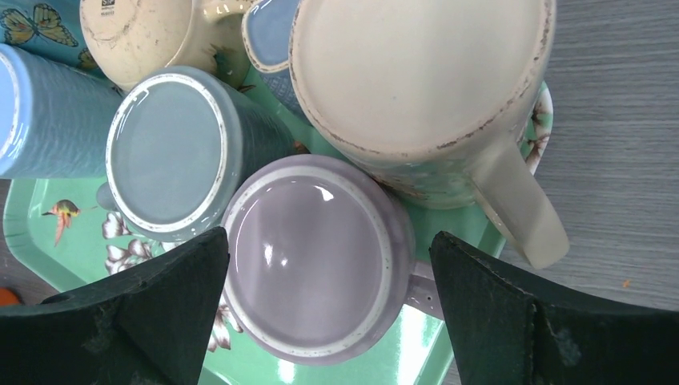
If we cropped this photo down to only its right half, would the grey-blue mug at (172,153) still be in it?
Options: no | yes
no
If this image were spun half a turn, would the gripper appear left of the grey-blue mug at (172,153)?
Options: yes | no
yes
